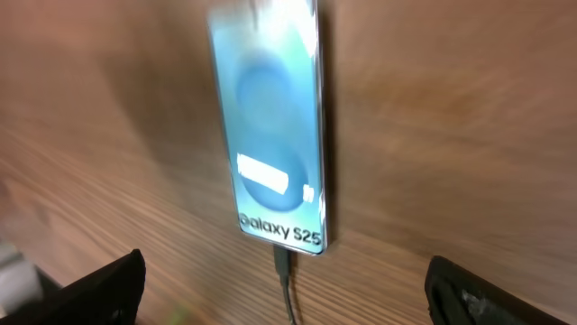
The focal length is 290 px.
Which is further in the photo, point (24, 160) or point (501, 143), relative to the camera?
point (24, 160)

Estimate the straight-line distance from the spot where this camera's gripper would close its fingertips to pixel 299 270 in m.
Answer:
0.119

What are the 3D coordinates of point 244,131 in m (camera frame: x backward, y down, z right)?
(-0.176, -0.018, -0.025)

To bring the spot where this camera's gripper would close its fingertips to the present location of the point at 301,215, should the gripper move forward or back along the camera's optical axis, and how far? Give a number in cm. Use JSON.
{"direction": "forward", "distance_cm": 7.9}

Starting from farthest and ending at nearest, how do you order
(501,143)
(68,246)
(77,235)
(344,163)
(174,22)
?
(68,246) > (77,235) > (174,22) > (344,163) > (501,143)

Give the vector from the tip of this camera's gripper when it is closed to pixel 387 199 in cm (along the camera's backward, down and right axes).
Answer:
(-6.2, -1.5, 5.4)

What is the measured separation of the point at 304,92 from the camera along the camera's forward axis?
15.1 cm

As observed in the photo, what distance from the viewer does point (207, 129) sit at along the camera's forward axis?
20.5 cm

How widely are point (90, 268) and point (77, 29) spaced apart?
12.77 inches

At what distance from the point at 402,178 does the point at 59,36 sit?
30.6 centimetres

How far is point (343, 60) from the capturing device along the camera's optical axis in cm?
14.4

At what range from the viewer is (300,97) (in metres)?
0.153

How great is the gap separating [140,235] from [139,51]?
0.186m

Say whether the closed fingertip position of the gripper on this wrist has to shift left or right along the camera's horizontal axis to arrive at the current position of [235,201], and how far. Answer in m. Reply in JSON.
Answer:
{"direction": "left", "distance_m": 0.034}

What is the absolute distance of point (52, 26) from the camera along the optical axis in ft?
0.844

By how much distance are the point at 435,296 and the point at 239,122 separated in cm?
13.1

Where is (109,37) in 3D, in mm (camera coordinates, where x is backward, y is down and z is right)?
(-225, -96, -137)

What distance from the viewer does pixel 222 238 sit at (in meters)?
0.237

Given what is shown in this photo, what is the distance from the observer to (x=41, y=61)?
28.6 centimetres

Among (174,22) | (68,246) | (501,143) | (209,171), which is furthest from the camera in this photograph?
(68,246)

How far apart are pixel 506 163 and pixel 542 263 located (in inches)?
1.95

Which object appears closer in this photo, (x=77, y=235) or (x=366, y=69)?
(x=366, y=69)

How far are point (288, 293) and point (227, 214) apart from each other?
75mm

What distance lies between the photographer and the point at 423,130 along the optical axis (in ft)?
0.449

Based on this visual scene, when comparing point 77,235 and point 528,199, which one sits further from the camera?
point 77,235

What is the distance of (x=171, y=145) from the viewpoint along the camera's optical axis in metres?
0.230

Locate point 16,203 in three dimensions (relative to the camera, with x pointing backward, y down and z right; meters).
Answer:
(-0.470, 0.068, -0.437)
